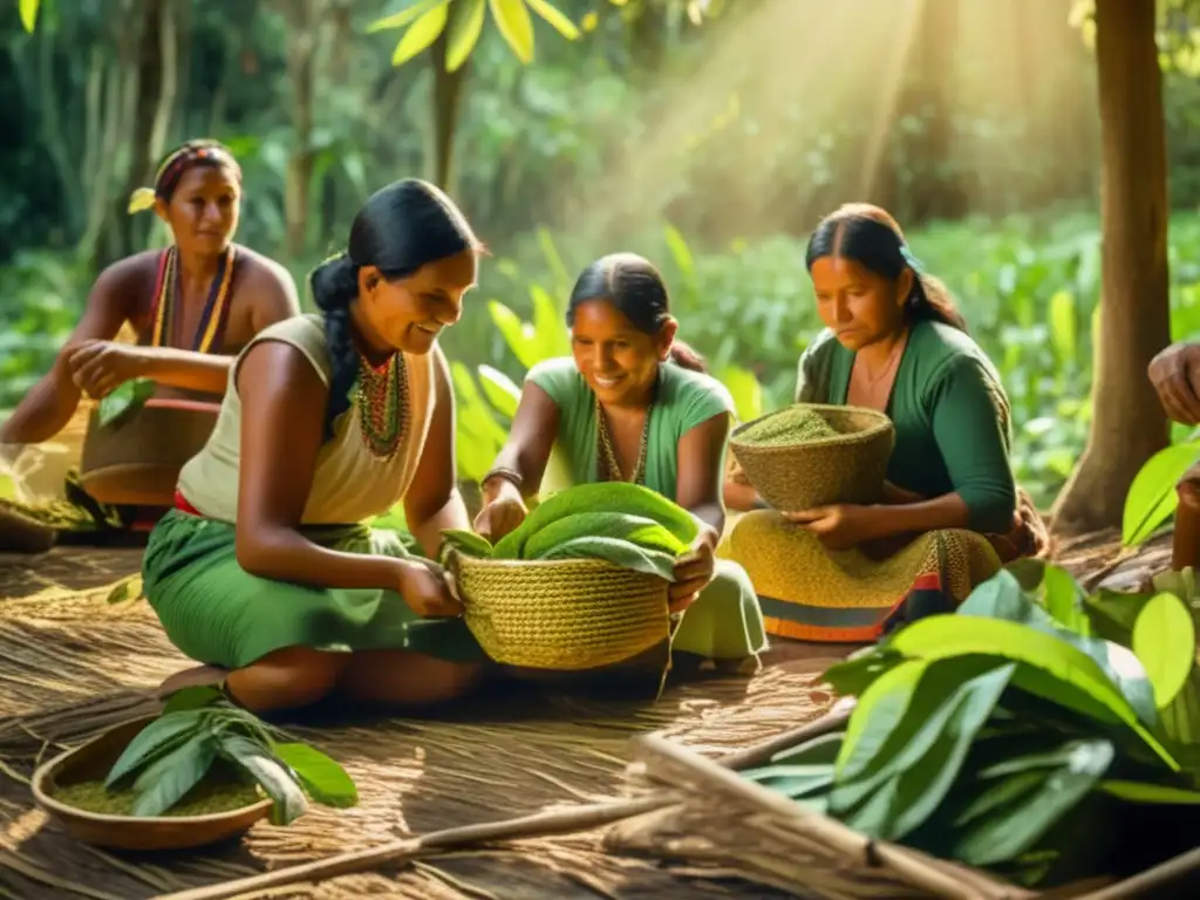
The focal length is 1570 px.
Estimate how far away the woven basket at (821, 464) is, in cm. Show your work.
Endpoints: (728, 447), (894, 427)
Physical size ~ 37.7 cm
Size in pixels = sqrt((894 - 728)**2 + (447 - 427)**2) = 167 px
Distance = focal length * physical size / size in pixels = 1570 * 37.7 / 167 = 354.4 cm
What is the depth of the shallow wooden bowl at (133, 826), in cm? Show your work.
Endpoints: (30, 785), (271, 806)
Physical size ~ 38.1 cm
Size in pixels = sqrt((271 - 30)**2 + (806 - 785)**2) = 242 px
Distance = focal length * physical size / size in pixels = 1570 * 38.1 / 242 = 247.2 cm
